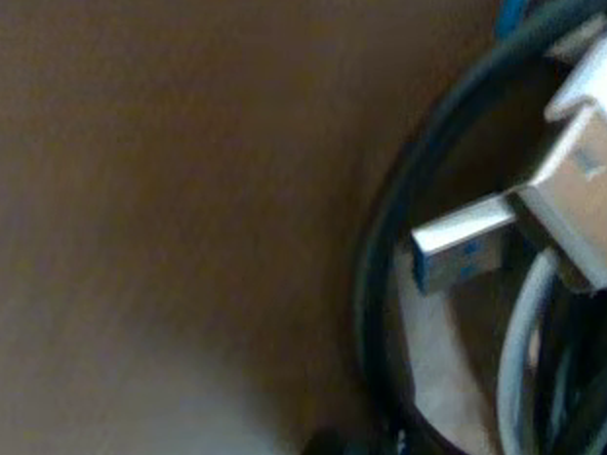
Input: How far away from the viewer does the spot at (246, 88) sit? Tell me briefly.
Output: 7.7 cm.
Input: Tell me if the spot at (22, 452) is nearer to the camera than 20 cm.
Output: Yes.
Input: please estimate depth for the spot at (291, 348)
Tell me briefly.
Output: About 8.8 cm.
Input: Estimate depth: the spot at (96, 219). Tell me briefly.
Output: About 7.9 cm from the camera.
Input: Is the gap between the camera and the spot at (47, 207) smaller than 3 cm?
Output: No.
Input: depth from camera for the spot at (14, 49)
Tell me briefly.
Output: Maybe 7.2 cm.
